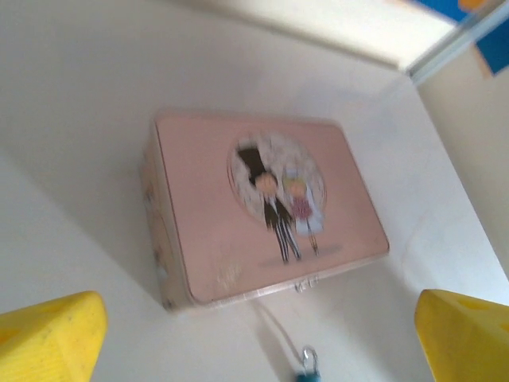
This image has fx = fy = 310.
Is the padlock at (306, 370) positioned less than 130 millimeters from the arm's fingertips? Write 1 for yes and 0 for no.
0
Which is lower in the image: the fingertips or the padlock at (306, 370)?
the padlock at (306, 370)
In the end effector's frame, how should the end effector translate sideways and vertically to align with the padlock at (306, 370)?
right: 53 millimeters, down: 258 millimeters
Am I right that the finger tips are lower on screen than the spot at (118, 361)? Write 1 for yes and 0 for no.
0
